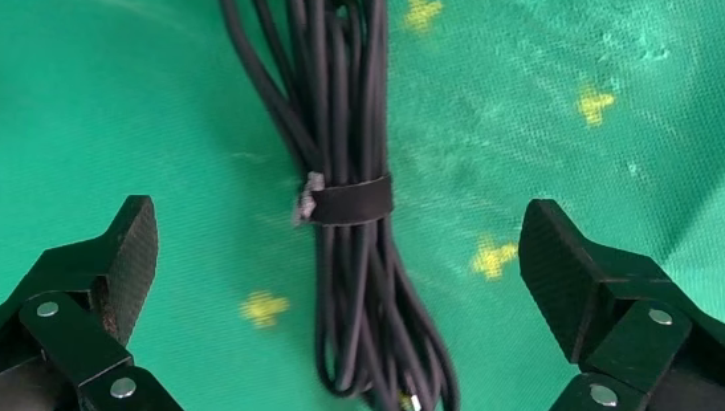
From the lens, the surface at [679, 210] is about 8 inches away.
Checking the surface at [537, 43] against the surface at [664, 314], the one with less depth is the surface at [664, 314].
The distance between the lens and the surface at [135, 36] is 7 inches.
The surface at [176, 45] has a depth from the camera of 7 inches.
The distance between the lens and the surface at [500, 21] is 7 inches.
